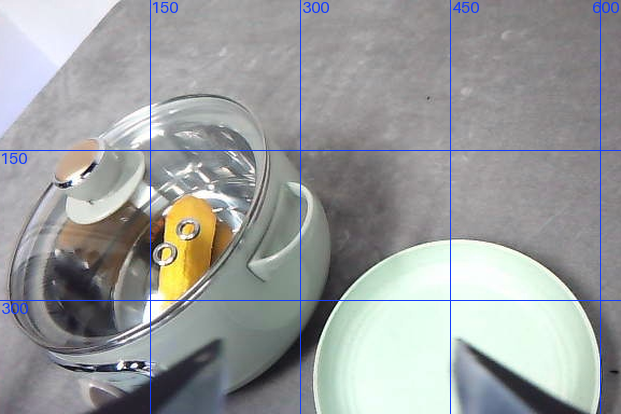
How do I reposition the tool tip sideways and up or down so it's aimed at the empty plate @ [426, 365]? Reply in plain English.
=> For a straight-on approach to the empty plate @ [426, 365], shift the end effector 2.6 inches to the right and 5.5 inches down.
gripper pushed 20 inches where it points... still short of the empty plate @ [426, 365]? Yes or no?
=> no
